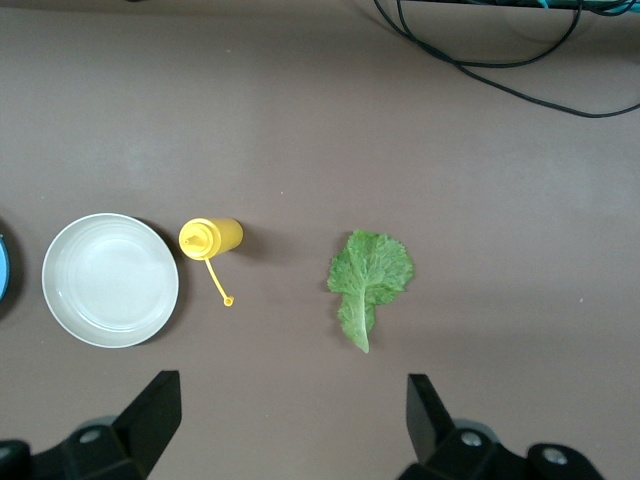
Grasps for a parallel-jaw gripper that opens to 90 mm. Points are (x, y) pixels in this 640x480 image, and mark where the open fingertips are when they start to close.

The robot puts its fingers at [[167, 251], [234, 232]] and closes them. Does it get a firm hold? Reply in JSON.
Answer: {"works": true}

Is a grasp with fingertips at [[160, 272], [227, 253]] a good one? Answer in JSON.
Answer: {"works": false, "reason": "slips"}

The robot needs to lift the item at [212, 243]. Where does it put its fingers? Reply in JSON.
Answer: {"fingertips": [[184, 268], [217, 210]]}

